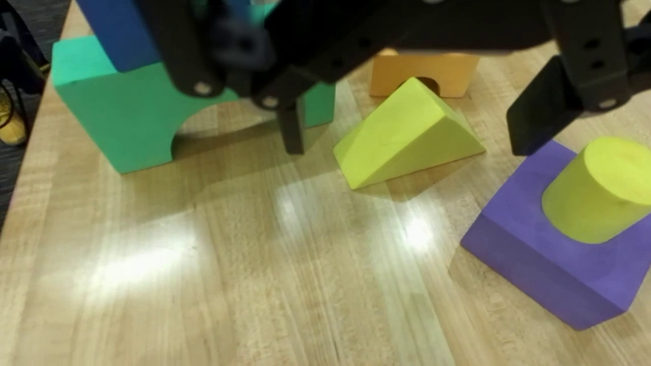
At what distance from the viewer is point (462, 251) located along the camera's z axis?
22.2 centimetres

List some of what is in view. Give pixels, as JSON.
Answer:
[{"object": "upright yellow cylinder", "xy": [600, 187]}]
